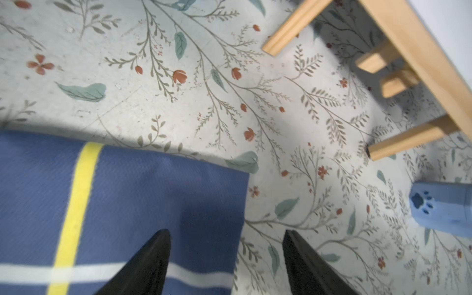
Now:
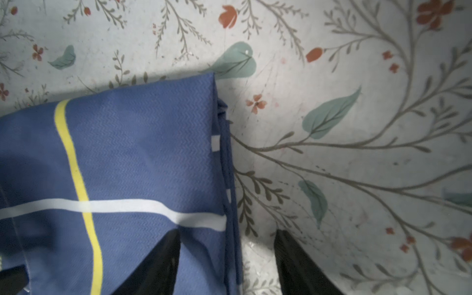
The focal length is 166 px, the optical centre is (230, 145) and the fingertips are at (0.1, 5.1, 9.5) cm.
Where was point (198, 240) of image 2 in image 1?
out of view
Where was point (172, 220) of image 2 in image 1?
[187, 282]
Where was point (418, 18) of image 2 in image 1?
[318, 172]
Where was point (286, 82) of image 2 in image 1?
[270, 183]
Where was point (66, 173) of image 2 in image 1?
[51, 229]
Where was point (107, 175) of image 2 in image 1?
[118, 235]
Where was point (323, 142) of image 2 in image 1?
[282, 222]
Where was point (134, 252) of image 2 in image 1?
out of view
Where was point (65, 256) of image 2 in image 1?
out of view
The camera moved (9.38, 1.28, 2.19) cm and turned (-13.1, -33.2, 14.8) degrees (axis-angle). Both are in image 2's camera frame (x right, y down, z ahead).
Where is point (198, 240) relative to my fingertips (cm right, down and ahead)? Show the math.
Match in image 1: out of view, so can't triangulate
Depth by eye ≈ 9.1 cm
Right of the camera ≈ -1.7 cm
Down from the camera ≈ 4.8 cm
From the fingertips = (right, down, depth) − fingertips = (-1.7, 4.8, 9.1) − (0.1, 5.1, 9.5) = (-1.8, -0.3, -0.4) cm
Between the fingers? yes
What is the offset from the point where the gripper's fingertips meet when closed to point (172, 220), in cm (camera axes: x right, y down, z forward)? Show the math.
Match in image 1: (187, 282)
Lens distortion: small
With the camera's turn undone = (187, 282) rotated by (13.1, 33.2, -14.8) degrees = (315, 228)
Shift in x = 315 − 172 = 143 px
Pixels from centre = 315 − 230 = 85 px
Depth = (focal length × move right − pixels from centre × move ahead) ÷ shift = (166 × 9.38 − 85 × 2.19) ÷ 143 = (1557.08 − 186.15) ÷ 143 = 1370.93 ÷ 143 = 9.6 cm
Right of the camera ≈ -3.3 cm
Down from the camera ≈ 4.0 cm
From the fingertips = (right, down, depth) − fingertips = (-3.3, 4.0, 9.6) − (0.1, 5.1, 9.5) = (-3.4, -1.1, 0.1) cm
Between the fingers? maybe
